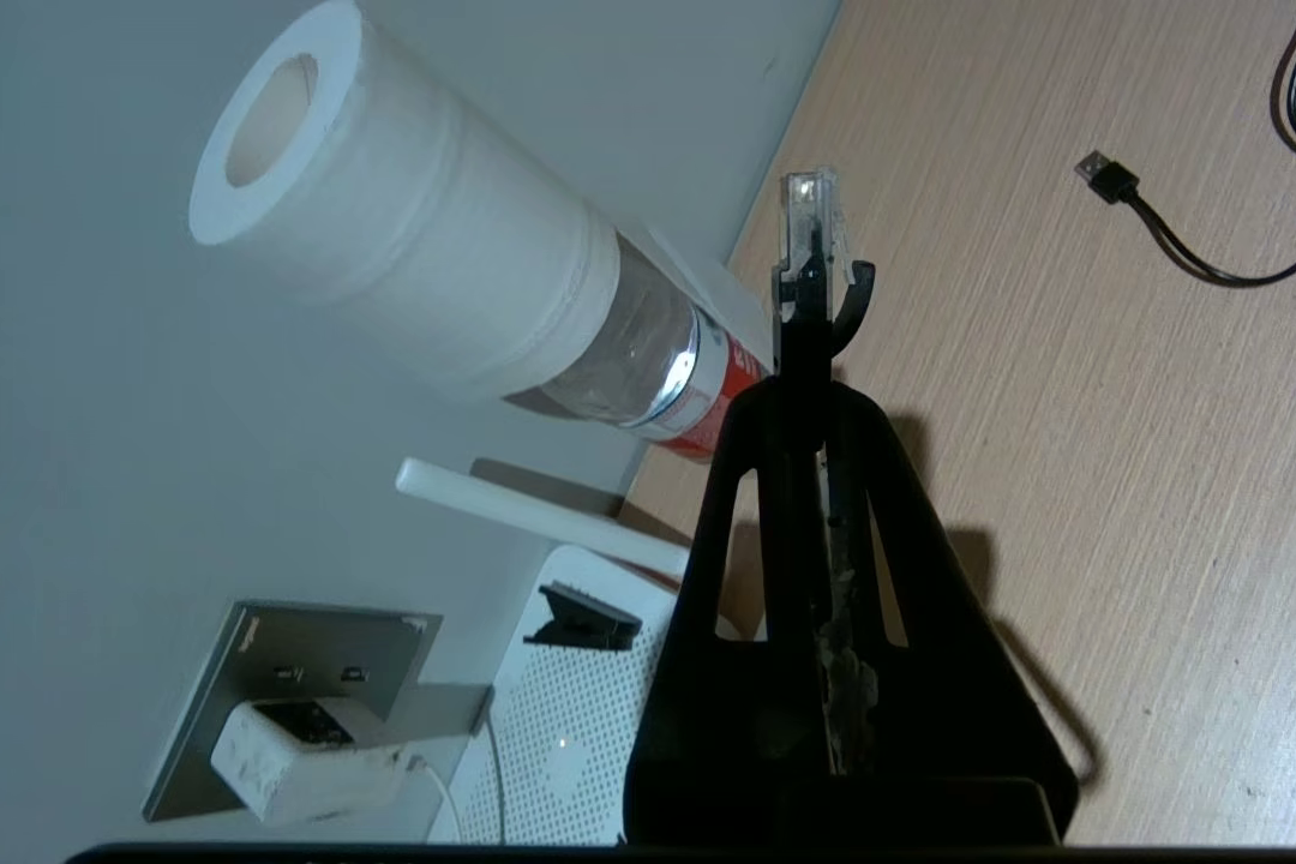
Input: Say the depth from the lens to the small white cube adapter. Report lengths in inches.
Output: 11.8
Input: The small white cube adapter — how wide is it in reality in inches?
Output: 2.0
